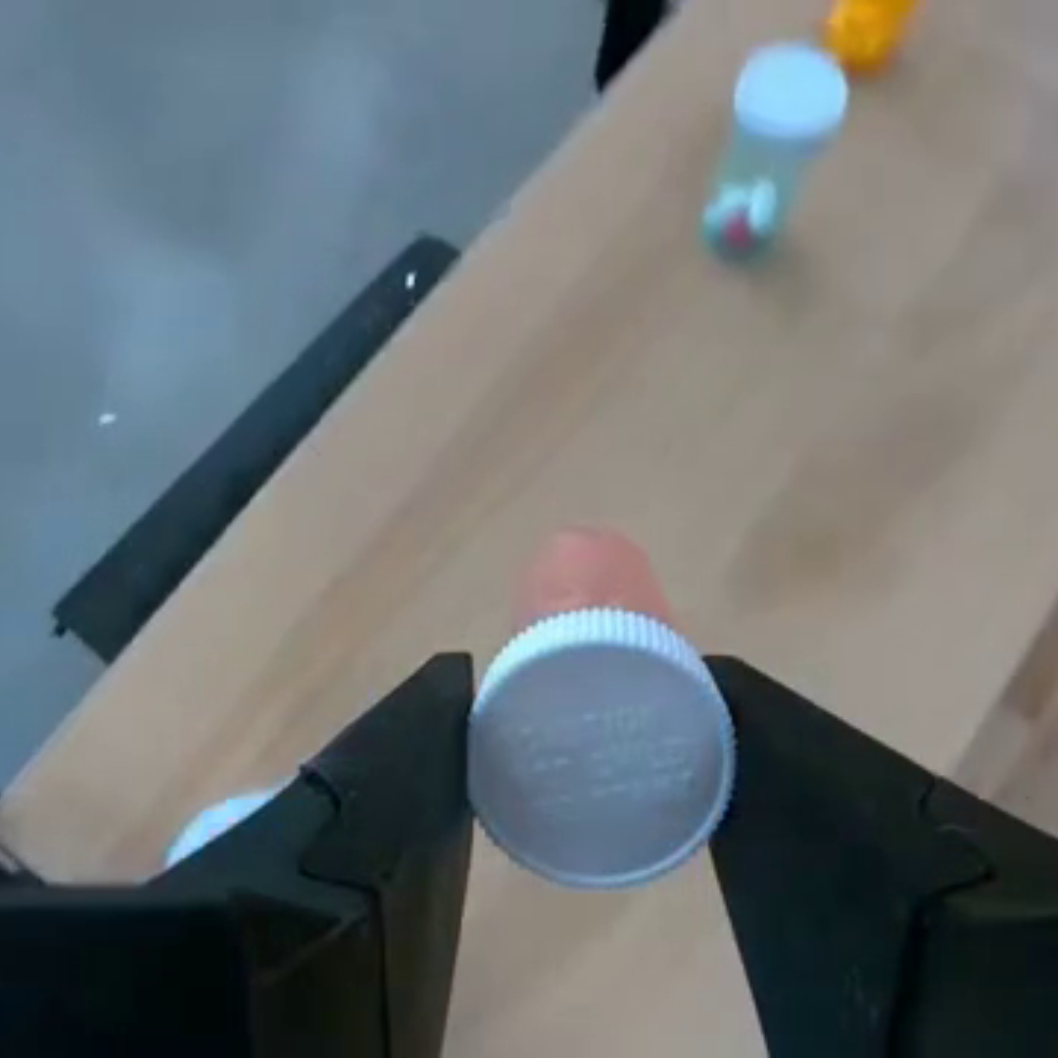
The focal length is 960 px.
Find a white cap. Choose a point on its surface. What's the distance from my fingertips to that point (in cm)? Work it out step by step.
Where the fingertips would meet: at (602, 703), depth ≈ 11.0 cm
White cap: at (603, 750), depth ≈ 8.9 cm
Ahead = object depth - fingertip depth = 8.9 - 11.0 = -2.1 cm
Right of the fingertips ≈ -0.2 cm
Down from the fingertips ≈ 0.1 cm
Straight-line distance = √(ahead² + right² + down²) = √((-2.1)² + (-0.2)² + 0.1²) = 2.1 cm
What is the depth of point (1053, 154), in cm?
29.5
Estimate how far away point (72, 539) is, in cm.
125.3
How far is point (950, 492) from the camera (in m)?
0.268
